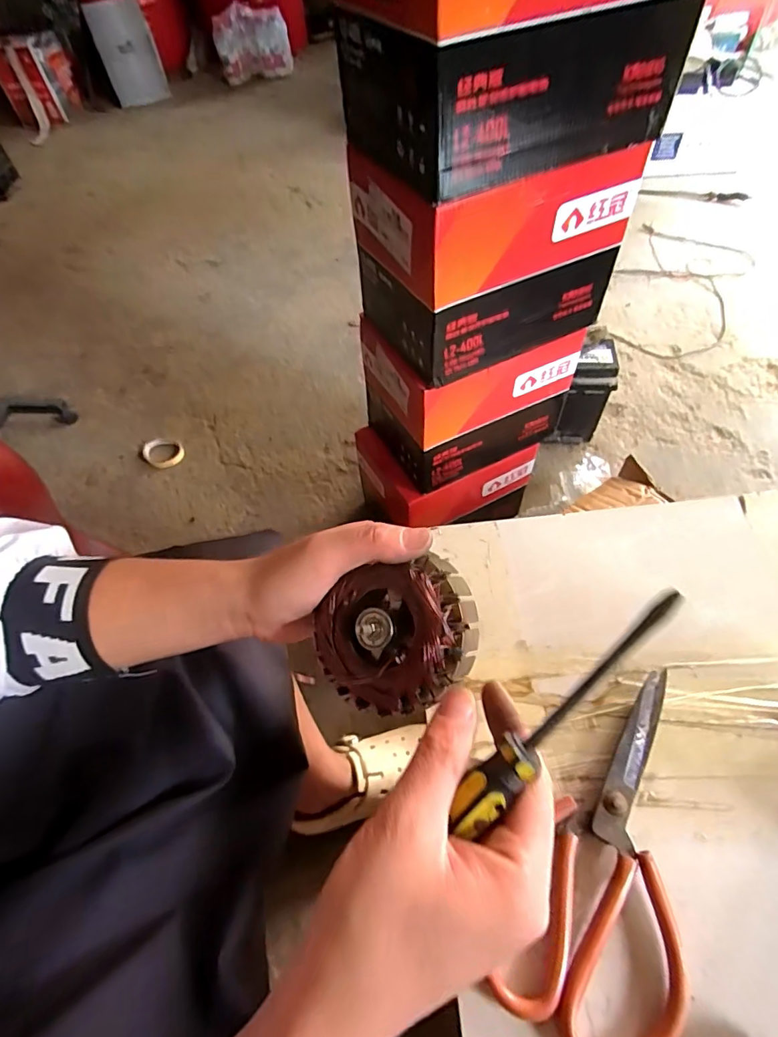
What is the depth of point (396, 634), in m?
0.246
